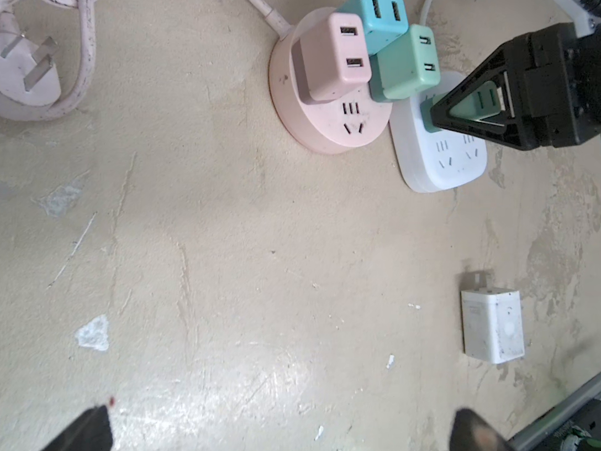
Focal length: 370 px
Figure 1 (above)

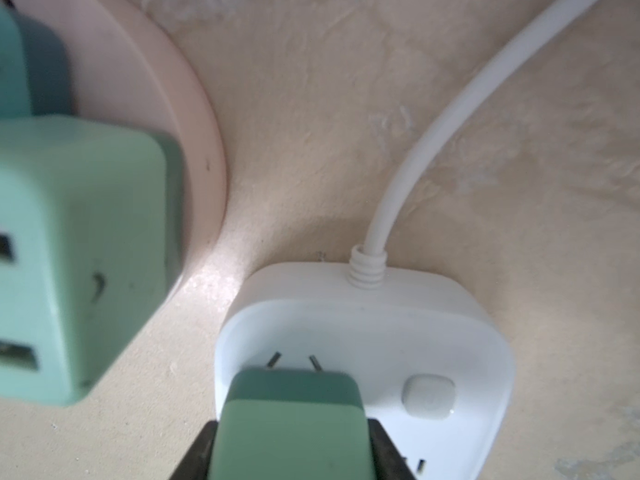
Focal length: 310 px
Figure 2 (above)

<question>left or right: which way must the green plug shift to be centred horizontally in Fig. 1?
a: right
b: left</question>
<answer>b: left</answer>
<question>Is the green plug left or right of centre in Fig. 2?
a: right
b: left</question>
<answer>b: left</answer>
